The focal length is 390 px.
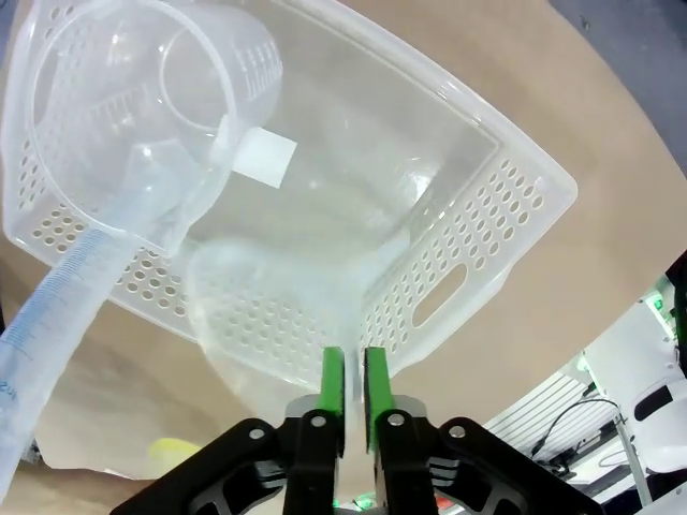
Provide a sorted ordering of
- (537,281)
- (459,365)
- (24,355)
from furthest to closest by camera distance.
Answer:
(459,365) → (537,281) → (24,355)

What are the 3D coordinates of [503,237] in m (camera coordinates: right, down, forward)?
(0.087, -0.015, 0.201)

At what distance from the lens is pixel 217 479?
80 millimetres

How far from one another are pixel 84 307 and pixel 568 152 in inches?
11.78

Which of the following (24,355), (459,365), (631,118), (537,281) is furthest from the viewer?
(459,365)

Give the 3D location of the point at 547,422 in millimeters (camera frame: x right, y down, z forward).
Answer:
(417, 324, 684)

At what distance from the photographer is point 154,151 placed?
0.776 ft

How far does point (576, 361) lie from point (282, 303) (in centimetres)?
52.8

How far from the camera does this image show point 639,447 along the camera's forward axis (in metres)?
0.36

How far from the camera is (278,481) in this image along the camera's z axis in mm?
97

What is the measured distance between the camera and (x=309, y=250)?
28.5cm

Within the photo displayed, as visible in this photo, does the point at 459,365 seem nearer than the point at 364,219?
No

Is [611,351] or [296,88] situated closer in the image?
[296,88]

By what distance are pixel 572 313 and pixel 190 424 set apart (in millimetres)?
466

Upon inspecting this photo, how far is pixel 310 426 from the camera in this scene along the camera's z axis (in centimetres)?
9.6

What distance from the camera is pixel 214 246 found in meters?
0.28

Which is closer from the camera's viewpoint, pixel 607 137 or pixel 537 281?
pixel 607 137

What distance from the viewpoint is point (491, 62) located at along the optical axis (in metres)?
0.20

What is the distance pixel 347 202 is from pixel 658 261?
0.962 ft

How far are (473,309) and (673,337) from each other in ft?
1.43

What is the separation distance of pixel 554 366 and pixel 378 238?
252mm

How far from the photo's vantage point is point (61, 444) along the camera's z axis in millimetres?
573

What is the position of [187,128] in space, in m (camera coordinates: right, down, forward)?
(-0.104, -0.090, 0.229)
